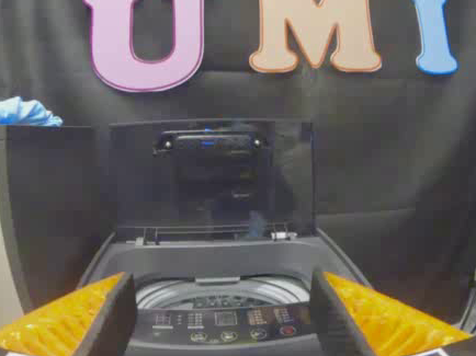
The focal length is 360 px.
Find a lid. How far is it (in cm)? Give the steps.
Position in the image: (210, 175)
Endpoints: (111, 179), (313, 179)
Size in pixels = 313 − 111 = 202 px
Physical size ≈ 34.1 cm
Distance = focal length × physical size / size in pixels = 360 × 34.1 / 202 = 60.8 cm
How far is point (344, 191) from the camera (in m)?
0.819
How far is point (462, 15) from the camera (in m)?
0.838
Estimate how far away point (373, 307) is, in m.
0.106
